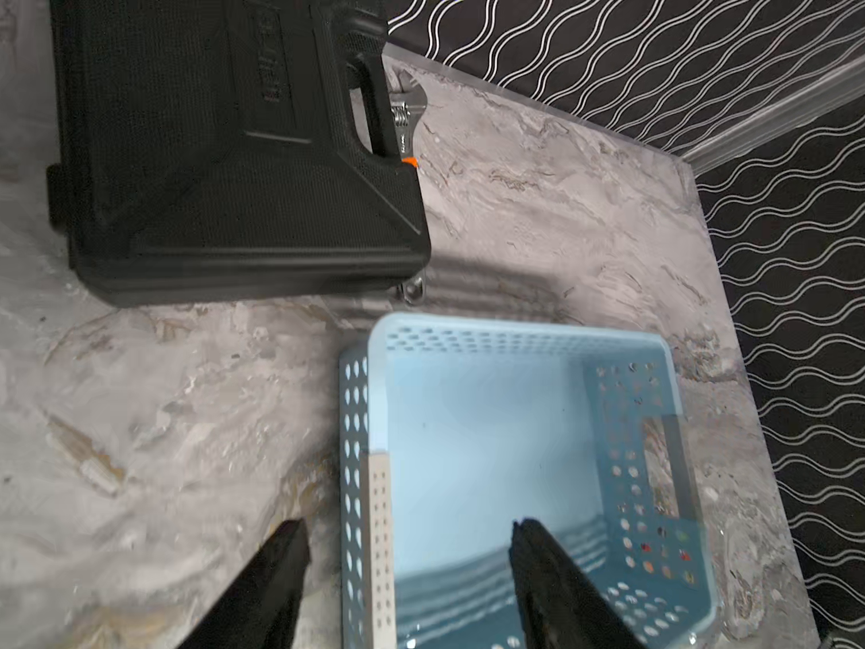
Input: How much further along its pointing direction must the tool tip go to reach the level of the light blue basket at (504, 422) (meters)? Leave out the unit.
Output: 0.204
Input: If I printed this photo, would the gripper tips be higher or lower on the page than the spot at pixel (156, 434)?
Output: Lower
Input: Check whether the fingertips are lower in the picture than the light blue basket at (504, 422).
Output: Yes
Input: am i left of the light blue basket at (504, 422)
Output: Yes
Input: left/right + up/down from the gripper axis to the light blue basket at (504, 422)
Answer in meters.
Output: 0.077 to the right, 0.130 down
